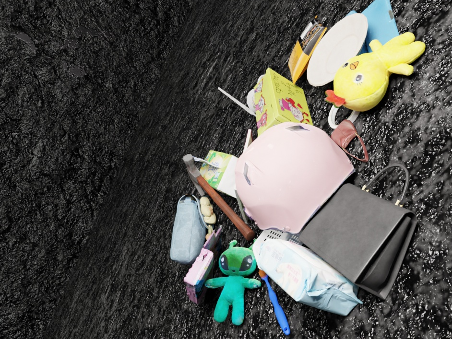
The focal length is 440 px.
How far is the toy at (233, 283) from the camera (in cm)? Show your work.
Opposite edges: (251, 248), (215, 320)
Physical size ≈ 17.8 cm
Apparent size = √((251 − 215)² + (320 − 248)²) = 80 px
Depth = focal length × physical size / apparent size = 440 × 17.8 / 80 = 97.9 cm
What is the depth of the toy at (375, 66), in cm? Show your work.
Opposite edges: (335, 106), (414, 34)
Physical size ≈ 20.9 cm
Apparent size = √((414 − 335)² + (106 − 34)²) = 107 px
Depth = focal length × physical size / apparent size = 440 × 20.9 / 107 = 85.9 cm
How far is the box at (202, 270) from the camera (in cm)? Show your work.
Opposite edges: (220, 225), (197, 304)
Physical size ≈ 19.3 cm
Apparent size = √((220 − 197)² + (304 − 225)²) = 82 px
Depth = focal length × physical size / apparent size = 440 × 19.3 / 82 = 103.6 cm
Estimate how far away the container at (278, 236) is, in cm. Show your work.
Opposite edges: (255, 259), (297, 235)
Physical size ≈ 9.8 cm
Apparent size = √((297 − 255)² + (259 − 235)²) = 48 px
Depth = focal length × physical size / apparent size = 440 × 9.8 / 48 = 89.8 cm
